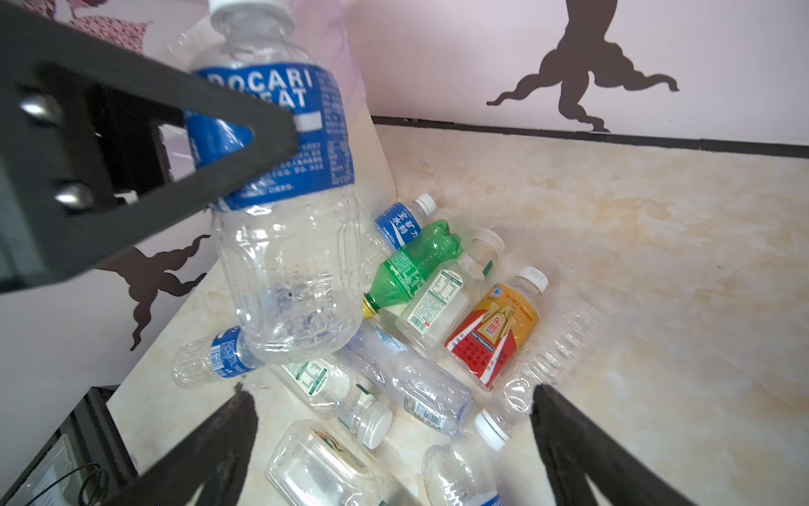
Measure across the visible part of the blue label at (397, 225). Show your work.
Physical size ≈ 4.8 cm
Edge pixels: (384, 236), (412, 214)
Size in the image = √((412 − 384)² + (236 − 214)²) = 36 px
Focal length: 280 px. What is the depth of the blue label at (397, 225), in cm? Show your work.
Distance from the camera = focal length × physical size ÷ size in the image = 280 × 4.8 ÷ 36 = 37.3 cm
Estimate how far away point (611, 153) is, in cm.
41.0
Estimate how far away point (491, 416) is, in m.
0.274
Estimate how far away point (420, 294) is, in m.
0.337
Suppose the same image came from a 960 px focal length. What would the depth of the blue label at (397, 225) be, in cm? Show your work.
Distance from the camera = focal length × physical size ÷ size in the image = 960 × 4.8 ÷ 36 = 128.0 cm
